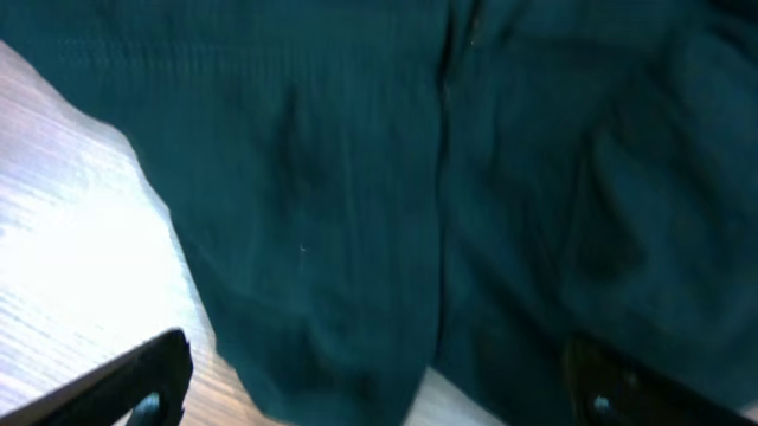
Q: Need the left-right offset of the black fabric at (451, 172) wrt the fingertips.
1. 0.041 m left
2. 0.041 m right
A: 2
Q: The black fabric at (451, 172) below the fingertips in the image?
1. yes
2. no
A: 2
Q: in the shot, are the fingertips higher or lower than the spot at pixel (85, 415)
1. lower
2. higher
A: 2
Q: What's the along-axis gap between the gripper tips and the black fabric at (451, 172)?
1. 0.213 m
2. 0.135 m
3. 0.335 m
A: 2
